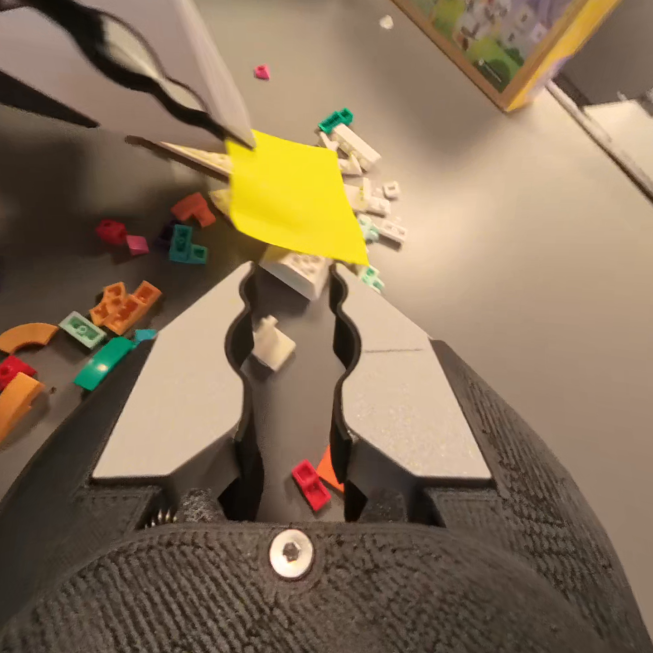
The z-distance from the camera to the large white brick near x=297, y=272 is 16 cm.
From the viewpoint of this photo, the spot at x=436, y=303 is 20 cm away.
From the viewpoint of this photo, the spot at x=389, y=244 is 21 cm away.
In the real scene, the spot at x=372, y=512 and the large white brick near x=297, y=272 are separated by 12 cm, point to point.
